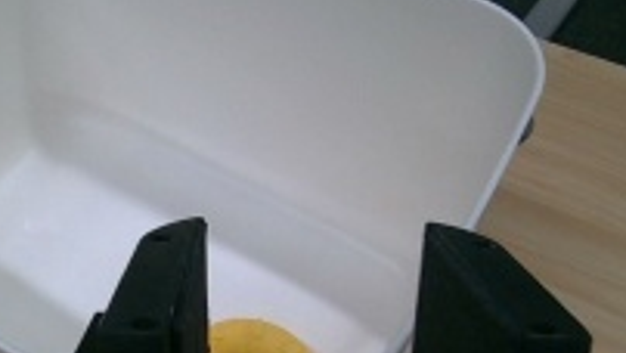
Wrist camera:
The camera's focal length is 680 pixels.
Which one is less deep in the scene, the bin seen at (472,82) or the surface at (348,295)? The bin seen at (472,82) is the nearer one.
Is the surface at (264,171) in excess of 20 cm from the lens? Yes
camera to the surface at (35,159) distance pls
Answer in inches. Its depth is about 14.6 in.
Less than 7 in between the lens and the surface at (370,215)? No
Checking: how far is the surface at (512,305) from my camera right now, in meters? Somewhere near 0.080 m.
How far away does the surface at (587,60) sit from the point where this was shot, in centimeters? That's 45.5 cm.
